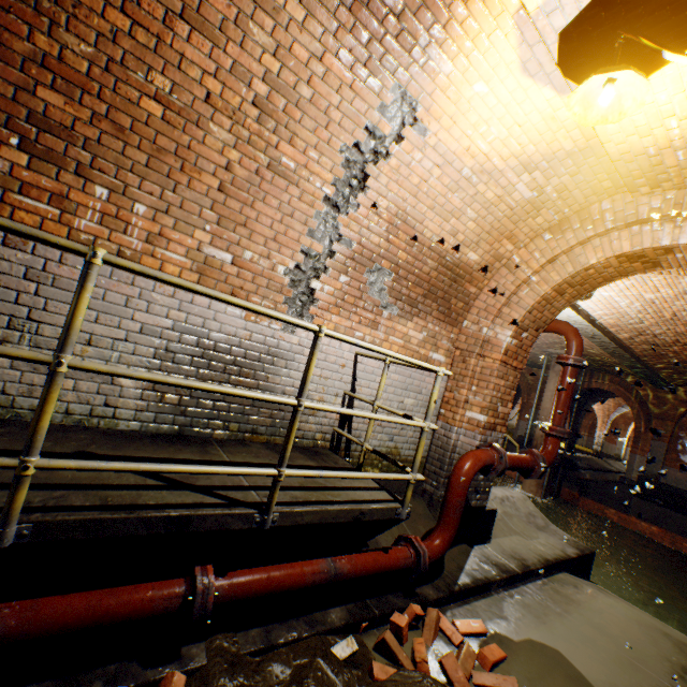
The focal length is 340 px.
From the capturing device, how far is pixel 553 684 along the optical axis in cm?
278

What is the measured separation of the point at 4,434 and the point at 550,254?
5.71 m

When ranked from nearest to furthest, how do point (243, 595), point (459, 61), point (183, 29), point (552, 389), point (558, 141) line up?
point (243, 595)
point (183, 29)
point (459, 61)
point (558, 141)
point (552, 389)

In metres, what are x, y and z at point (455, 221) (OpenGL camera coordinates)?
(1.38, 1.49, -4.21)

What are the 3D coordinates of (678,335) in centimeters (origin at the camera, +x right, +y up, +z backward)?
(816, 20, -835)

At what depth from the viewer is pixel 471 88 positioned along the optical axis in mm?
3020

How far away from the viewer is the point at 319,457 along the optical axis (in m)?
3.71

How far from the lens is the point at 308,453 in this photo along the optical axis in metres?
3.76

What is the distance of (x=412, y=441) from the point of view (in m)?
5.07

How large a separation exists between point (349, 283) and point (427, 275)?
1207 mm

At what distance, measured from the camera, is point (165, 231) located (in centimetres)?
289

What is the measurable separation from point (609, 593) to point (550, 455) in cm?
258

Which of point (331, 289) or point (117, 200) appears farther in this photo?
point (331, 289)

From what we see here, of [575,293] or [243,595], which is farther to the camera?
[575,293]

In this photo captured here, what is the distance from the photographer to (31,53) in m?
2.22

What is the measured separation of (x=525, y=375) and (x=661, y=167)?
1695cm

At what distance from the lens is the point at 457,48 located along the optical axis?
108 inches

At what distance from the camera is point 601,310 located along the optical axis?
300 inches

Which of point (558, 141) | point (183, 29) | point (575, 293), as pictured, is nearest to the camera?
point (183, 29)

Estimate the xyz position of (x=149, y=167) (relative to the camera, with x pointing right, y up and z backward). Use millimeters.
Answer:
(-1539, 1394, -2729)

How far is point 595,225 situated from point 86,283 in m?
5.09

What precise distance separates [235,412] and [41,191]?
7.56 feet

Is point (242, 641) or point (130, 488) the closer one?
point (130, 488)
